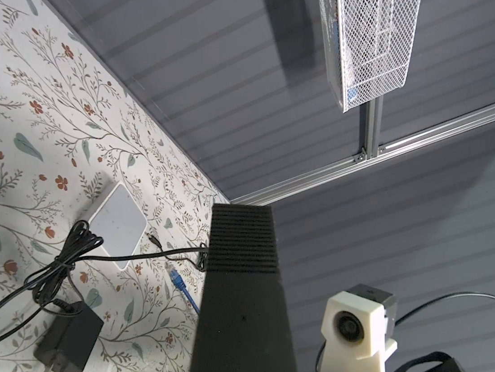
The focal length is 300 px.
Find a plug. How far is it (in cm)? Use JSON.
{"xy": [65, 349], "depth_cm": 25.2}
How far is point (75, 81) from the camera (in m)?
0.408
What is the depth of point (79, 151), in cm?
37.9
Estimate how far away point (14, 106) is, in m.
0.304
